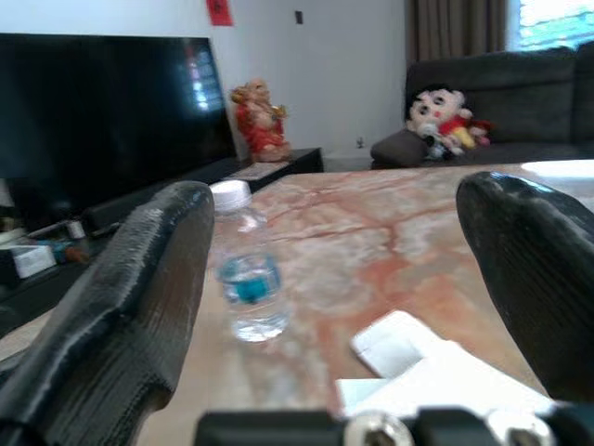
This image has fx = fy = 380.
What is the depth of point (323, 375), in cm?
26.9
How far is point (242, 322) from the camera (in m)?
0.312
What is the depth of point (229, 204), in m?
0.282
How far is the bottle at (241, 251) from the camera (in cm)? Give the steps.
Real size ≈ 13.5 cm
Edges: (224, 181), (264, 339)
Apparent size = √((264 − 224)² + (339 − 181)²) = 163 px
Distance from the camera = focal length × real size ÷ apparent size = 380 × 13.5 ÷ 163 = 31.5 cm
